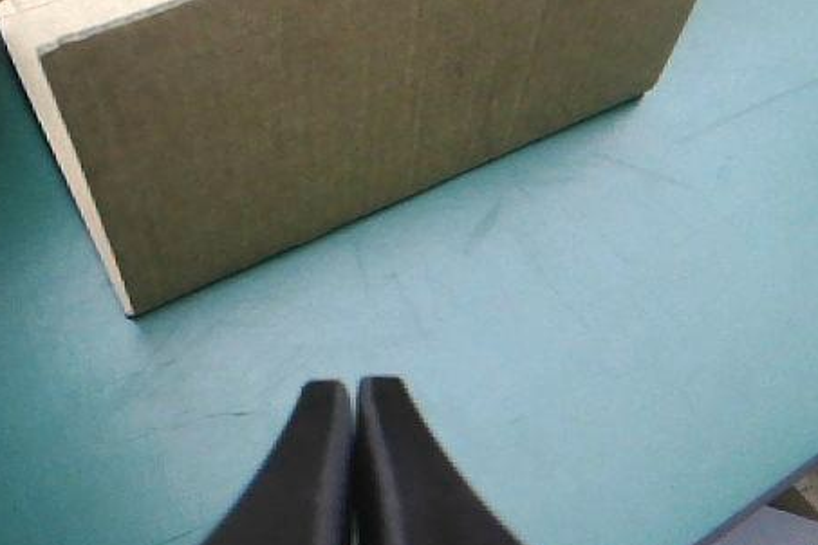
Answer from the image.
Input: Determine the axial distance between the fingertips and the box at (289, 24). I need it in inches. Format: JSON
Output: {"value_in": 3.0}
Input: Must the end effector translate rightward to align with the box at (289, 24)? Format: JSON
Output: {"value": false}
